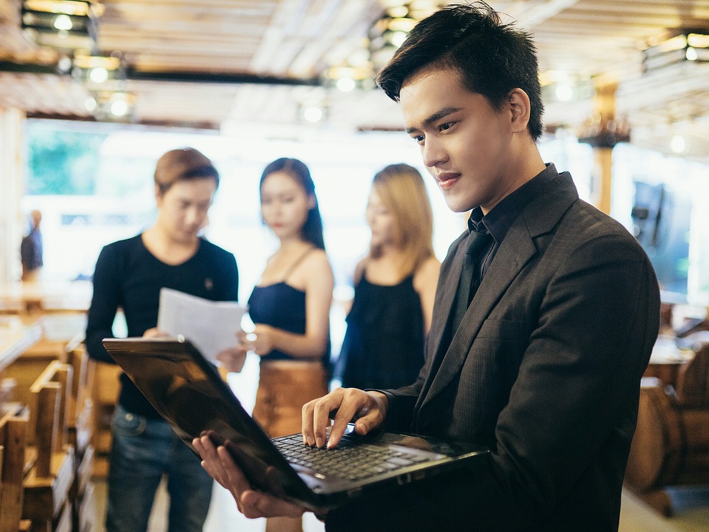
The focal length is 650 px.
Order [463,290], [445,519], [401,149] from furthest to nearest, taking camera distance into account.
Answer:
[401,149] > [463,290] > [445,519]

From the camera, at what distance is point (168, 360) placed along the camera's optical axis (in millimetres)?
905

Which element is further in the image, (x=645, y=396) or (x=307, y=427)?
(x=645, y=396)

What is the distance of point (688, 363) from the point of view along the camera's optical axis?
155 inches

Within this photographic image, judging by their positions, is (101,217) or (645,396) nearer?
(645,396)

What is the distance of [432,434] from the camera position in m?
1.09

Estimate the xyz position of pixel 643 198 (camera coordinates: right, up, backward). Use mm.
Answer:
(3281, 764, -7418)

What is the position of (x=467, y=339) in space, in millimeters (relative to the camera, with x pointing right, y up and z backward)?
(182, -118, -1042)

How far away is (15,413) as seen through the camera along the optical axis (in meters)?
2.77

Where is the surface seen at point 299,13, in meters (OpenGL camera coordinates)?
(-0.40, 1.83, -4.69)

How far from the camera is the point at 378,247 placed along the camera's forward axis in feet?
8.33

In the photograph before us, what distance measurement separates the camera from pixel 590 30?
4.94 meters

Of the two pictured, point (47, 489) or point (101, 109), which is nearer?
point (47, 489)

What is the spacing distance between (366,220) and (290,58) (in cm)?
378

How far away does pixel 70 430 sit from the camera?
2594 mm

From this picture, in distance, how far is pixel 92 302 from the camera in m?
2.19

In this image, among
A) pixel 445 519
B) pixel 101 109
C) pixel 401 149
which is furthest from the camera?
pixel 401 149

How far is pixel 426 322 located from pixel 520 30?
1293 millimetres

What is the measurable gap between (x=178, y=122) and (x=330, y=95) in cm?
328

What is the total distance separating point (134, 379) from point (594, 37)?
5.04 metres

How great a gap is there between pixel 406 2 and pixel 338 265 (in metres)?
6.11

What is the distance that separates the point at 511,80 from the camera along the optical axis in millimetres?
1104

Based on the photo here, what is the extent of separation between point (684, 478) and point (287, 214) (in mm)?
3047
